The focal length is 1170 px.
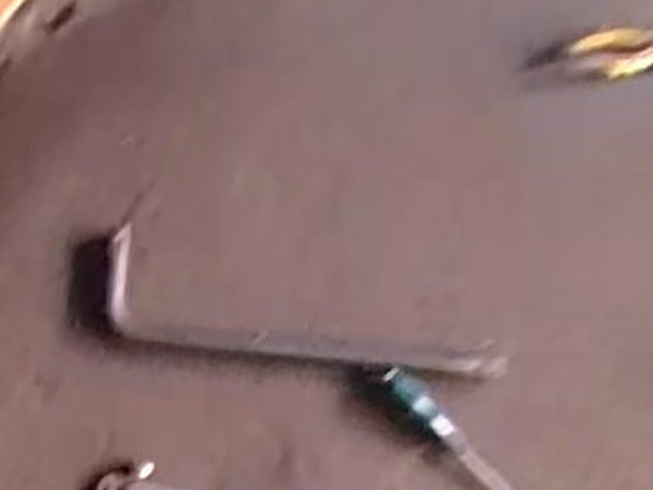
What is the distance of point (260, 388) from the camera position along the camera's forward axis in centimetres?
121.8

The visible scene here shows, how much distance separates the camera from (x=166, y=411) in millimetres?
1202

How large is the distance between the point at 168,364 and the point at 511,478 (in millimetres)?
374

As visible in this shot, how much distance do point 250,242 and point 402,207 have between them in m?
0.184

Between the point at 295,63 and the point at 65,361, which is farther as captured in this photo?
the point at 295,63

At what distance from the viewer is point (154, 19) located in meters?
1.388

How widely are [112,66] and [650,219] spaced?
2.122 ft

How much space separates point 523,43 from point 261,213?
1.203 ft

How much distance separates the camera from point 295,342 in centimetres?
124.8

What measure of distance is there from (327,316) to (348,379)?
0.084m

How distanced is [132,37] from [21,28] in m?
0.141

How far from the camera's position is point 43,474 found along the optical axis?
1.195 meters

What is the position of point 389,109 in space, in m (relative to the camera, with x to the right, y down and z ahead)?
(0.075, -0.162, 1.397)

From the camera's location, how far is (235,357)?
1.230 meters

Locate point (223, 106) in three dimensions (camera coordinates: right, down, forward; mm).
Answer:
(-123, -166, 1387)

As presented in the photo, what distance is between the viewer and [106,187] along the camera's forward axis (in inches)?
50.26

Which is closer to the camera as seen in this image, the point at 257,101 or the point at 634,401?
the point at 634,401

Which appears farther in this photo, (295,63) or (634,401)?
(295,63)

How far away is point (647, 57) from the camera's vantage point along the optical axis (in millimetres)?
1351

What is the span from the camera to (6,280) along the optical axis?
1.230 m

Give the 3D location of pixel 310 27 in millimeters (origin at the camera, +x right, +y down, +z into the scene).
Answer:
(-19, -260, 1390)
